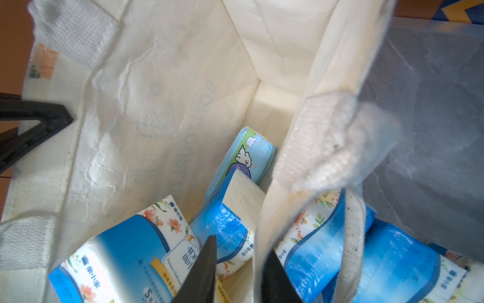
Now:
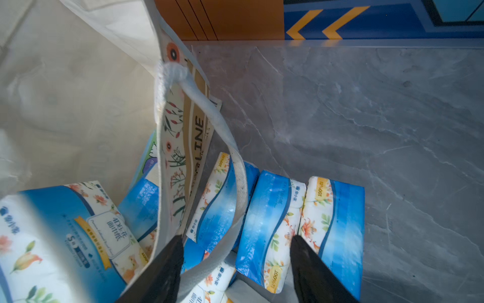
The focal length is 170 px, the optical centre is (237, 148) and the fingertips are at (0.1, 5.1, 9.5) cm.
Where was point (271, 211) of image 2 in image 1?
[396, 284]
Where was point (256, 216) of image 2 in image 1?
[371, 281]
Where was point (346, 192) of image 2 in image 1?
out of view
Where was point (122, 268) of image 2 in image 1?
out of view
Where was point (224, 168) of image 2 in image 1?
[330, 201]
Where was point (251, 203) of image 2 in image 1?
[364, 260]
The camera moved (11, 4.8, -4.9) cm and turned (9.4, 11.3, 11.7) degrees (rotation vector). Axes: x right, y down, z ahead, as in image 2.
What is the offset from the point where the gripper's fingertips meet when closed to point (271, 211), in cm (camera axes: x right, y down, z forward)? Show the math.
In image 1: (396, 284)
Lens distortion: small
Without the rotation = (396, 284) rotated by (-9.4, -11.3, -11.7) degrees = (382, 274)
Shift in x = 382 − 271 = 111 px
Pixels from centre = 382 − 237 = 145 px
Depth = (focal length × move right − pixels from centre × move ahead) ÷ shift = (170 × 11 − 145 × (-4.9)) ÷ 111 = (1870 − (-710.5)) ÷ 111 = 2580.5 ÷ 111 = 23.2 cm
Right of the camera ≈ 4.7 cm
Down from the camera ≈ 8.0 cm
From the fingertips = (right, down, depth) − fingertips = (4.7, 8.0, 23.2) − (0.1, 5.1, 9.5) = (4.6, 2.9, 13.7) cm
Between the fingers? no
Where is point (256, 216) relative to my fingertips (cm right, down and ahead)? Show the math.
In image 1: (371, 281)
Lens distortion: small
Without the rotation = (371, 281) rotated by (-9.4, -11.3, -11.7) degrees = (362, 280)
Shift in x = 362 − 256 = 106 px
Pixels from centre = 362 − 237 = 125 px
Depth = (focal length × move right − pixels from centre × move ahead) ÷ shift = (170 × 11 − 125 × (-4.9)) ÷ 106 = (1870 − (-612.5)) ÷ 106 = 2482.5 ÷ 106 = 23.4 cm
Right of the camera ≈ 2.7 cm
Down from the camera ≈ 8.7 cm
From the fingertips = (right, down, depth) − fingertips = (2.7, 8.7, 23.4) − (0.1, 5.1, 9.5) = (2.6, 3.6, 13.9) cm
Between the fingers? no
